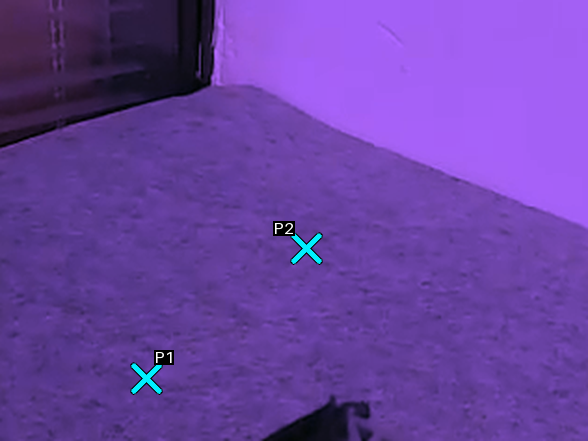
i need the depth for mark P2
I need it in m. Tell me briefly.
Estimated at 0.411 metres.
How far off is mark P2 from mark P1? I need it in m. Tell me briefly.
~0.119 metres
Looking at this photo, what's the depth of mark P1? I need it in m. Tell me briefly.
I'd say 0.321 metres.
